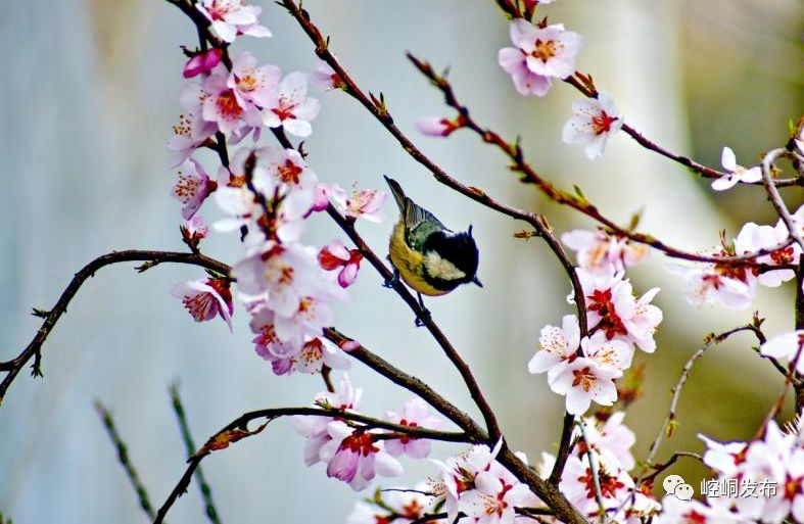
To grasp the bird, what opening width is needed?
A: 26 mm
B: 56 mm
B
